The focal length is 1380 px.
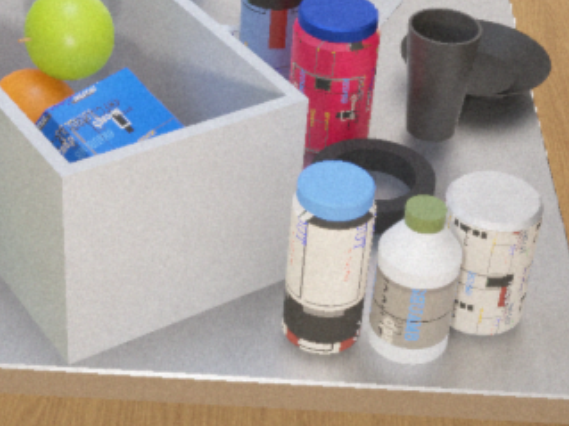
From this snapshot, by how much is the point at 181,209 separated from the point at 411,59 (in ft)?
1.100

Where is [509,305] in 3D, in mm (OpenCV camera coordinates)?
(172, 71, 1053)

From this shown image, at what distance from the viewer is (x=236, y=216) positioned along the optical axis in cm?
103.6

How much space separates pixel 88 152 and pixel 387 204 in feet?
0.888

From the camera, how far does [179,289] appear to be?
3.424ft

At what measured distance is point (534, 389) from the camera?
102.7 cm

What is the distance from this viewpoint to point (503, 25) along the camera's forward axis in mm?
1417

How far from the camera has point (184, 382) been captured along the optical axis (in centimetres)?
102.1

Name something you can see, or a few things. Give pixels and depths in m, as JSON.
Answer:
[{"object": "bottle", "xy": [414, 284], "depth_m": 0.994}, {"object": "can", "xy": [493, 248], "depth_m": 1.013}]

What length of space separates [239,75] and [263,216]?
111 mm

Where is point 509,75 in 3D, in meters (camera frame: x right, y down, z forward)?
(0.226, -0.138, 1.375)

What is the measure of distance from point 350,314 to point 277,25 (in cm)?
34.5

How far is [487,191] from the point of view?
103.5 centimetres

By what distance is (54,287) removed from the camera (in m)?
0.994

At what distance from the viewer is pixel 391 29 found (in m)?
1.443
